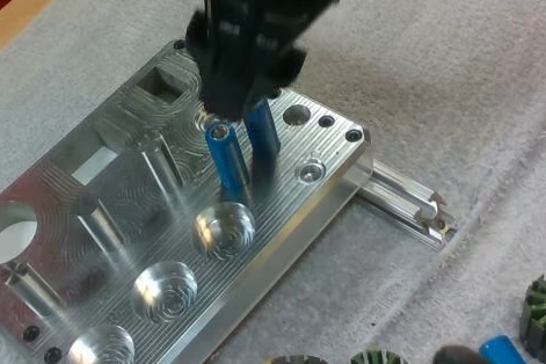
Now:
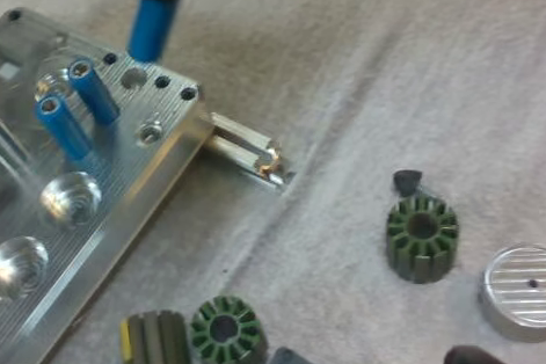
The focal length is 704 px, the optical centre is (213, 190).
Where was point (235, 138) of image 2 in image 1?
[394, 186]
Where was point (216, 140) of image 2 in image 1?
[372, 186]
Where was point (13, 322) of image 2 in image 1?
[157, 348]
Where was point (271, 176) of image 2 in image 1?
[430, 230]
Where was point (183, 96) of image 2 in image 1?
[348, 138]
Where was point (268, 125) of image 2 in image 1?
[428, 177]
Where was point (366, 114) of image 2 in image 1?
[539, 176]
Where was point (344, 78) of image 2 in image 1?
[515, 137]
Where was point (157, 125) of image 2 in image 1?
[318, 164]
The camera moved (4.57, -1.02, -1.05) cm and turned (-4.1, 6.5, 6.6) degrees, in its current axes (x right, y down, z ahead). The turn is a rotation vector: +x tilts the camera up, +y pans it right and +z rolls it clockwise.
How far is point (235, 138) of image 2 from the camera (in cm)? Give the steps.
Same point in image 1: (394, 186)
Lens distortion: small
Corrected for the turn = (394, 186) rotated by (4.1, -6.5, -6.6) degrees = (307, 120)
Shift in x = 307 - 235 = 72 px
Pixels from centre = 307 - 213 = 94 px
Depth = (focal length * move right - pixels from centre * move ahead) / shift = (704 * 4.57 - 94 * (-1.05)) / 72 = (3217.28 - (-98.7)) / 72 = 3315.98 / 72 = 46.1 cm
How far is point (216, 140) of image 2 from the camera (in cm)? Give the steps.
Same point in image 1: (372, 186)
Lens distortion: small
Corrected for the turn = (372, 186) rotated by (4.1, -6.5, -6.6) degrees = (286, 123)
Shift in x = 286 - 216 = 70 px
Pixels from centre = 286 - 213 = 73 px
Depth = (focal length * move right - pixels from centre * move ahead) / shift = (704 * 4.57 - 73 * (-1.05)) / 70 = (3217.28 - (-76.65)) / 70 = 3293.93 / 70 = 47.1 cm
